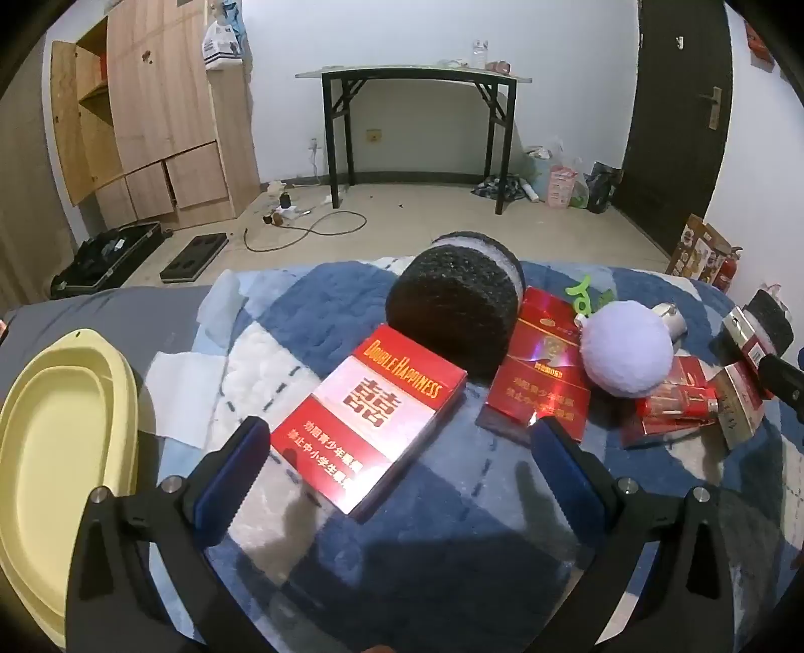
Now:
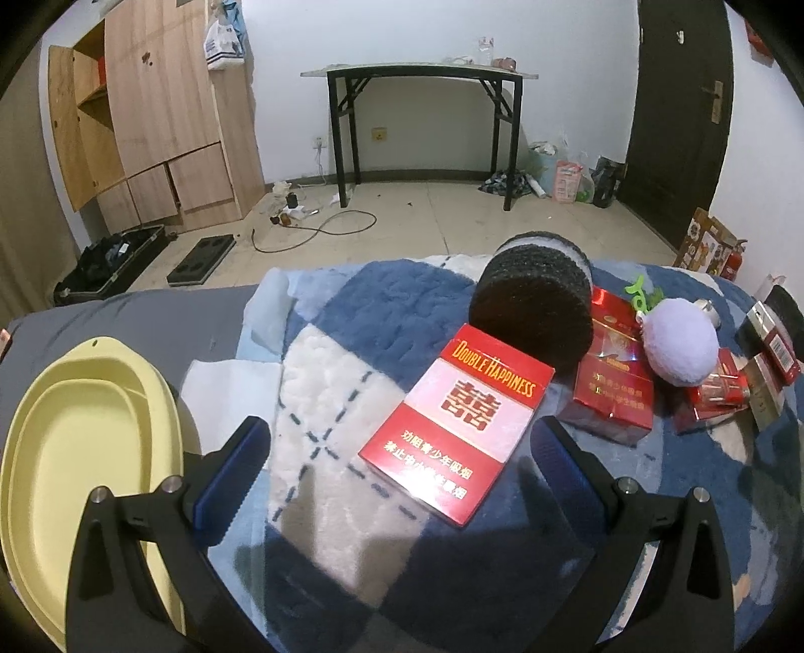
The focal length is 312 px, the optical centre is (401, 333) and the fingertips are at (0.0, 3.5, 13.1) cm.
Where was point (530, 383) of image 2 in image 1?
[437, 384]
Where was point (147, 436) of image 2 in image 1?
[110, 417]
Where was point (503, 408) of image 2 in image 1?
[402, 407]
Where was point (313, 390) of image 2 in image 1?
[249, 381]
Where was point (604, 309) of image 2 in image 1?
[540, 311]
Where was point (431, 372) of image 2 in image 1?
[341, 368]
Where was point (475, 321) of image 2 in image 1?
[391, 321]
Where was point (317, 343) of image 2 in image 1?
[258, 339]
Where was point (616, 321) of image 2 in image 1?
[554, 324]
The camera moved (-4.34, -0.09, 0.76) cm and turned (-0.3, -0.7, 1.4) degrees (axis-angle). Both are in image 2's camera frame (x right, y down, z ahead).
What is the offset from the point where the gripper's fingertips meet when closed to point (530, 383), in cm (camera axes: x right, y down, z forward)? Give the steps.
Match in image 1: (437, 384)
Lens distortion: too large to triangulate
Depth ≈ 14.3 cm
Right of the camera ≈ 6.4 cm
Down from the camera ≈ 2.5 cm
From the fingertips = (right, down, depth) - fingertips = (6.4, 2.5, 14.3) - (0.0, 3.5, 13.1) = (6.4, -1.0, 1.2) cm
Between the fingers? no
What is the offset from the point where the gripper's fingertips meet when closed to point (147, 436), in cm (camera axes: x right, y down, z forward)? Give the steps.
Match in image 1: (110, 417)
Lens distortion: too large to triangulate
Depth ≈ 14.0 cm
Right of the camera ≈ -16.0 cm
Down from the camera ≈ 6.5 cm
From the fingertips = (right, down, depth) - fingertips = (-16.0, 6.5, 14.0) - (0.0, 3.5, 13.1) = (-16.0, 3.0, 0.9) cm
Between the fingers? no
